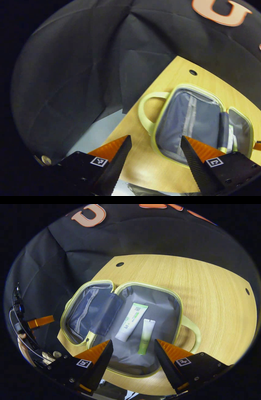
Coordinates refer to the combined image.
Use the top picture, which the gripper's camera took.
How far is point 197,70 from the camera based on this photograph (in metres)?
0.476

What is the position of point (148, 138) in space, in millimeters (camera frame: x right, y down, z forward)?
(41, 121, 235)

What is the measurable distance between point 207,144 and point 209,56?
21.60 inches

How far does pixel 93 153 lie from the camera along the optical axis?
0.298ft

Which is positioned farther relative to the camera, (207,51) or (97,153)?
(207,51)

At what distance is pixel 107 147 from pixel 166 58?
672 millimetres

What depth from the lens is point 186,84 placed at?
11.20 inches

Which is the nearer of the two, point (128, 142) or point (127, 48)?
point (128, 142)

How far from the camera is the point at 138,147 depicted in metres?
0.220

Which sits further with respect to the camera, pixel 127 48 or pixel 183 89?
pixel 127 48

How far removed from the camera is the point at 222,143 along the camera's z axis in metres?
0.151

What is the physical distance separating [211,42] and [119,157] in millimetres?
650

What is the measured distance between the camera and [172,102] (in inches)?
10.35

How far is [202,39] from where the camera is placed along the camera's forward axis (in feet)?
1.123

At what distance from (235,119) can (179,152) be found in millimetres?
326

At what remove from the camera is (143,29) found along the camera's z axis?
0.465 metres

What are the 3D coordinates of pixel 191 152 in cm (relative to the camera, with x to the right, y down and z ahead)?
(6.4, 7.2, 7.9)
